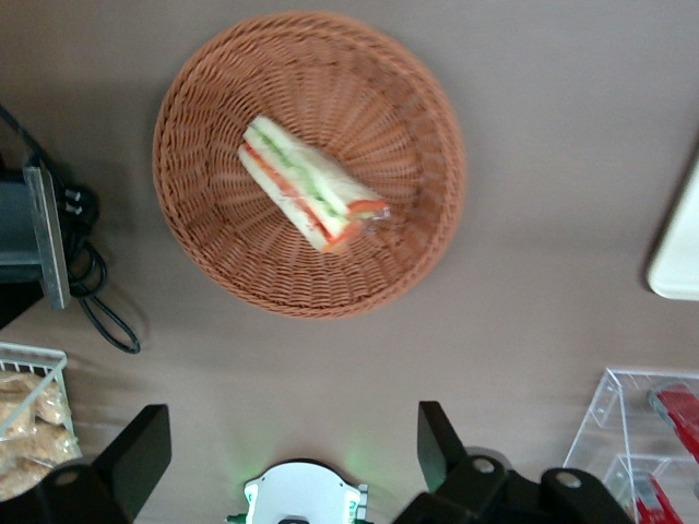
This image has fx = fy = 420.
[request] Report the point-to-point distance between the spot at pixel (x=120, y=122) and the basket at (x=208, y=251). [centimeters] Digits only.
[reply] 15.7
[request] How far does the camera sit from the sandwich at (x=311, y=186)? [centimeters] Digits only.
[reply] 35.4
[request] does the basket at (x=208, y=251) sit further than 80 cm away from the lens
Return a boolean.
[reply] false
[request] What's the range from the camera to the spot at pixel (x=190, y=504)? [centimeters] Digits only.
[reply] 73.8
[request] How far does the spot at pixel (x=677, y=218) lie from the point of view of this shot? [centimeters] Digits only.
[reply] 45.1
[request] How long would a straight line from the spot at pixel (x=443, y=297) to the sandwich at (x=311, y=186) be? [centimeters] Digits only.
[reply] 24.1
[request] Checking: how far is the spot at pixel (x=679, y=183) from my camera right now? [centimeters] Digits only.
[reply] 43.9
